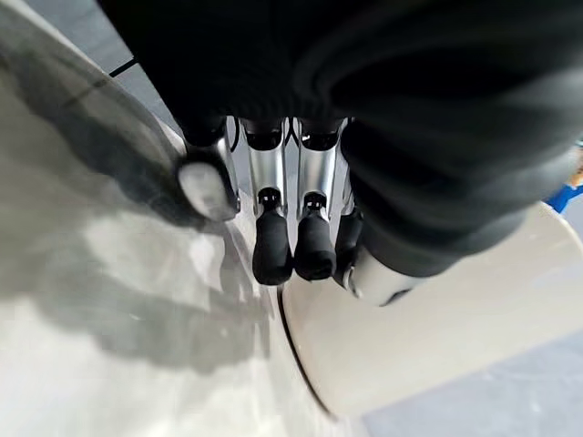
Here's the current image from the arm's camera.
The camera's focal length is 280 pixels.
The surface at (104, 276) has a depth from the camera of 6.3 cm.
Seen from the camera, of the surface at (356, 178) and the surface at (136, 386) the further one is the surface at (356, 178).
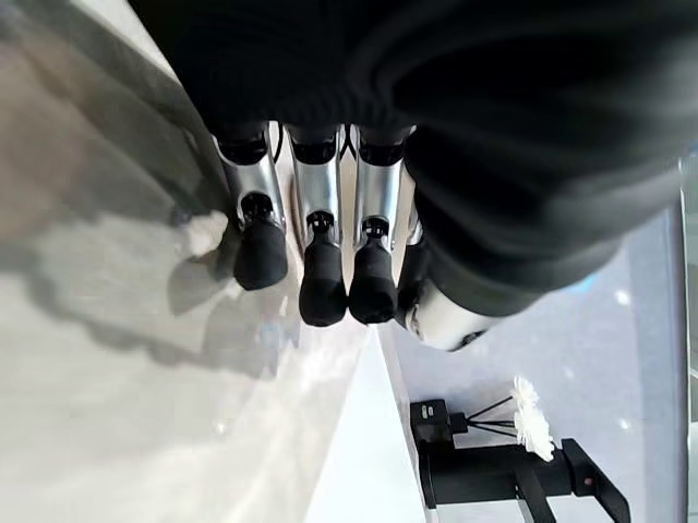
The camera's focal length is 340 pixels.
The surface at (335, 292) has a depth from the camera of 12.9 cm.
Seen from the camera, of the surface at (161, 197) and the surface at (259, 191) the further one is the surface at (259, 191).
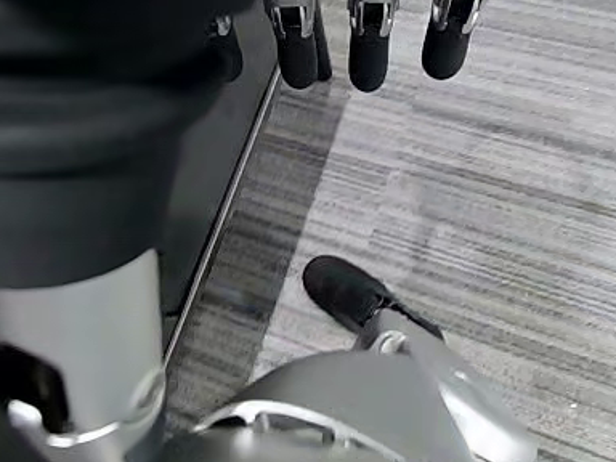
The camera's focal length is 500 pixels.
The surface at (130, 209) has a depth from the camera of 6.6 cm.
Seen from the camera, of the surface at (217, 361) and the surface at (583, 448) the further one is the surface at (217, 361).
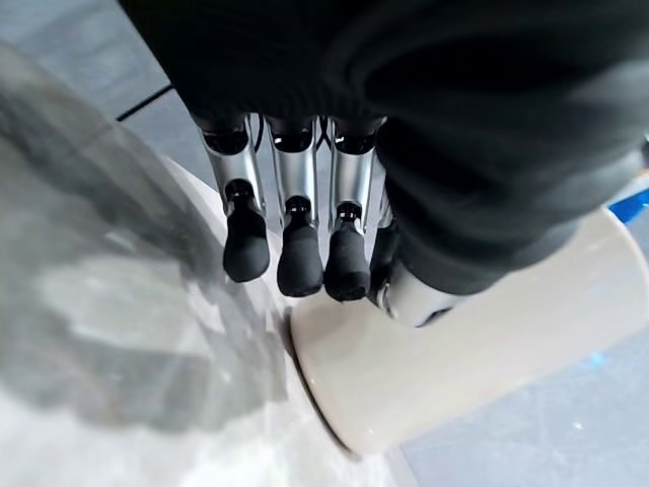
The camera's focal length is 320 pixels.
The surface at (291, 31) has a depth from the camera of 5.9 cm.
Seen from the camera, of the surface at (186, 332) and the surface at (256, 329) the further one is the surface at (256, 329).
